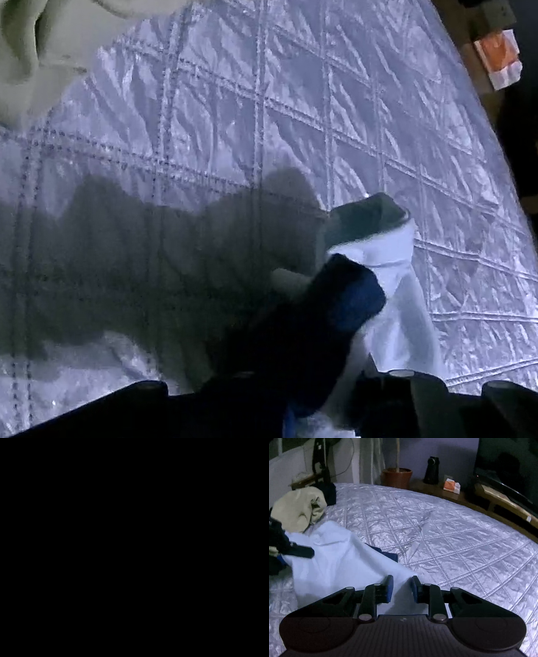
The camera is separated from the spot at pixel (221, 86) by 20.0 cm.
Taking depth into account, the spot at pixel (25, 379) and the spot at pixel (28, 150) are 7.3 cm apart.
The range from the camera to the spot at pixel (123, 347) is 14.6 cm.
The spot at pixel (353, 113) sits 26.9 cm from the camera.
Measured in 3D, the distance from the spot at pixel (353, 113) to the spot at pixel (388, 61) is 7.9 cm.
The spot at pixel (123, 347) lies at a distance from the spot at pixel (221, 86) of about 12.0 cm.
